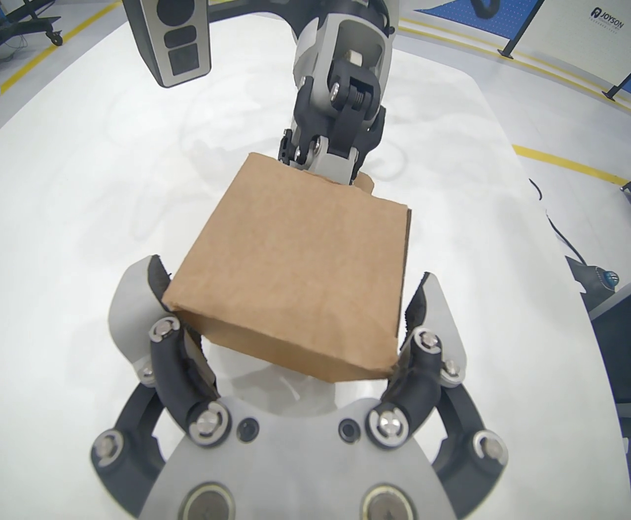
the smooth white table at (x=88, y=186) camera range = 7 inches
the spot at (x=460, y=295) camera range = 7 inches
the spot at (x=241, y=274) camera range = 3 inches
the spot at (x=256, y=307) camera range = 3 inches
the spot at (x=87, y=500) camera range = 4 inches
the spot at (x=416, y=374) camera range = 3 inches
